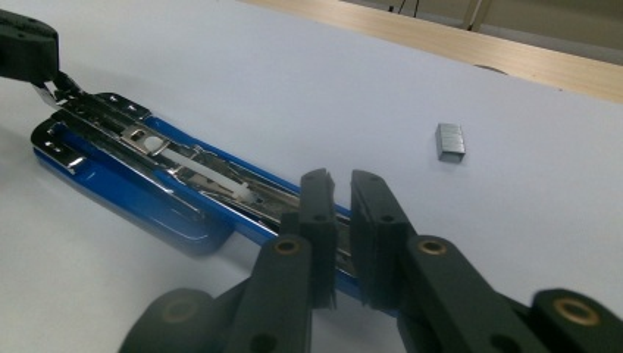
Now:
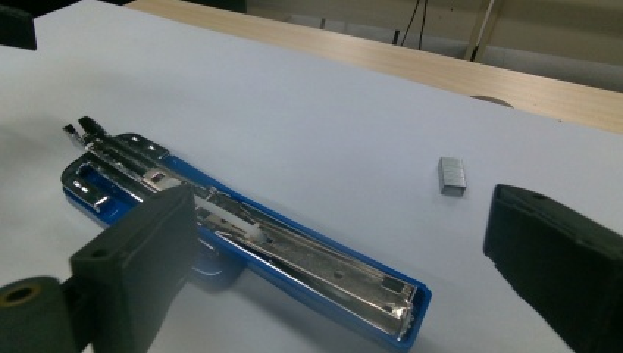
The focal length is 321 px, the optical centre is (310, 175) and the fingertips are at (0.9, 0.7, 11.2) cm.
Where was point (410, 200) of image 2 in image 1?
[407, 166]
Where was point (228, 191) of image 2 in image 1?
[214, 150]
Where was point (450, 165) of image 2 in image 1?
[449, 132]
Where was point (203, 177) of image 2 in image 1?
[186, 137]
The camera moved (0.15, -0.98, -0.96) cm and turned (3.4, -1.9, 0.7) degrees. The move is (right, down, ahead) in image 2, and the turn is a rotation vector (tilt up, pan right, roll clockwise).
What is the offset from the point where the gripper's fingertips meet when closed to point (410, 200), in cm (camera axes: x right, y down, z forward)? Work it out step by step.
In image 1: (407, 166)
Lens distortion: small
With the camera's turn undone = (407, 166) rotated by (-3.4, 1.9, -0.7) degrees = (419, 184)
Shift in y = 184 - 200 = -16 px
Pixels from centre = 184 - 175 = 9 px
Depth = (focal length * move down - pixels from centre * move ahead) / shift = (321 * (-0.98) - 9 * (-0.96)) / (-16) = (-314.58 - (-8.64)) / (-16) = -305.94 / (-16) = 19.1 cm
Right of the camera = (x - centre x) * depth / focal length = (410 - 310) * 19.1 / 321 = 6.0 cm
Down from the camera = (y - centre y) * depth / focal length = (200 - 175) * 19.1 / 321 = 1.5 cm
Offset = (right, down, depth) - fingertips = (6.0, 1.5, 19.1) - (0.9, 0.7, 11.2) = (5.1, 0.8, 7.9) cm
Between the fingers? no
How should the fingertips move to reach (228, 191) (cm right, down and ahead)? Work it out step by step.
In image 1: (214, 150)
Lens distortion: small
With the camera's turn undone = (214, 150) rotated by (-3.4, 1.9, -0.7) degrees = (226, 170)
Shift in y = 170 - 191 = -21 px
Pixels from centre = 170 - 175 = -5 px
Depth = (focal length * move down - pixels from centre * move ahead) / shift = (321 * (-0.98) - (-5) * (-0.96)) / (-21) = (-314.58 - 4.8) / (-21) = -319.38 / (-21) = 15.2 cm
Right of the camera = (x - centre x) * depth / focal length = (228 - 310) * 15.2 / 321 = -3.9 cm
Down from the camera = (y - centre y) * depth / focal length = (191 - 175) * 15.2 / 321 = 0.8 cm
Offset = (right, down, depth) - fingertips = (-3.9, 0.8, 15.2) - (0.9, 0.7, 11.2) = (-4.8, 0.1, 4.0) cm
Between the fingers? no
